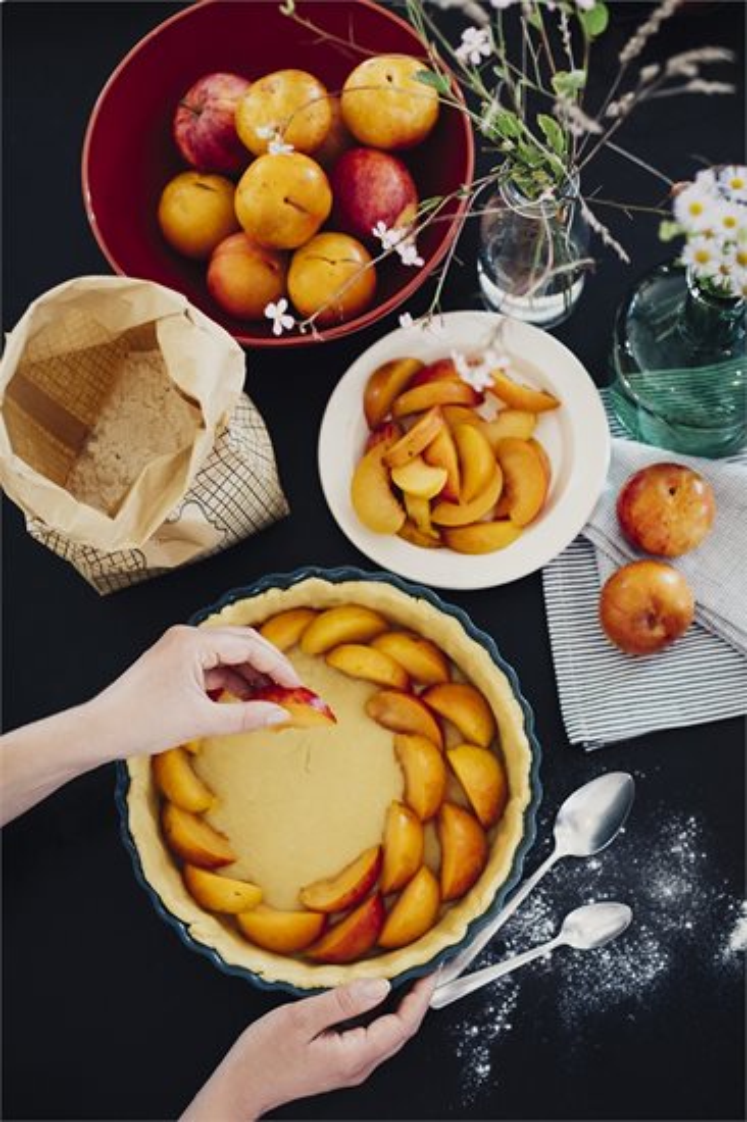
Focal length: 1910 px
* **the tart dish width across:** 0.27 metres
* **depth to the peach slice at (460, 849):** 1.21 metres
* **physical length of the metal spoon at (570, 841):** 0.20 metres
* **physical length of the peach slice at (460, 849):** 0.06 metres
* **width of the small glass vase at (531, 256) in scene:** 0.07 metres
